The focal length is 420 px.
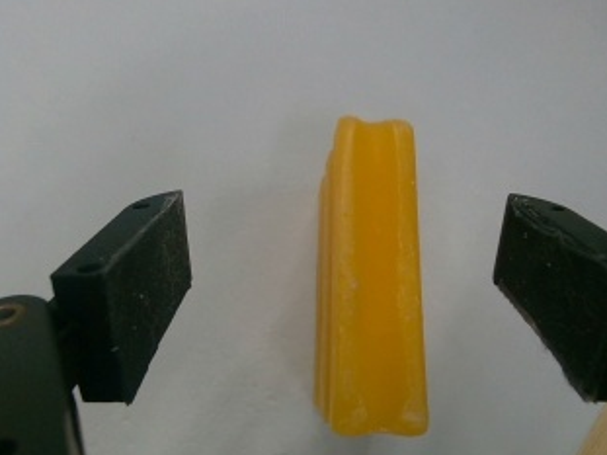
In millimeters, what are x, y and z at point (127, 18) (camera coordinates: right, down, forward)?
(-100, -120, 243)

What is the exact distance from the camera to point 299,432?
0.184 m

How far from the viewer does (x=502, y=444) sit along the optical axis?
0.612 ft

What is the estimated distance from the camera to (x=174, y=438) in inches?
7.09

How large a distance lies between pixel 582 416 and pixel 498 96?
17.1cm

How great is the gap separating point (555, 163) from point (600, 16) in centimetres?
11.3

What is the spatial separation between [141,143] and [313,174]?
3.55 inches

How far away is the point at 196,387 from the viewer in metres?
0.187

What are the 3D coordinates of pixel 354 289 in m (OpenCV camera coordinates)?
(0.017, 0.021, 0.140)

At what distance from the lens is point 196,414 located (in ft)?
0.602

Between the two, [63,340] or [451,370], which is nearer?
[63,340]

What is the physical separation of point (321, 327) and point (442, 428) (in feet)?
0.231

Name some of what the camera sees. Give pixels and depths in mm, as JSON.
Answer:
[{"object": "yellow block", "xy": [371, 278], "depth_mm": 140}]

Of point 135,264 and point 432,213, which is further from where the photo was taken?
point 432,213

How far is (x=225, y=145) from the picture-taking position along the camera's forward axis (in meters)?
0.222

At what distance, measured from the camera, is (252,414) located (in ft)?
0.606

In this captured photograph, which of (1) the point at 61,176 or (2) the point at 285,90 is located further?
(2) the point at 285,90

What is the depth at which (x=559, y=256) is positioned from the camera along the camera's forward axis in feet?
0.267
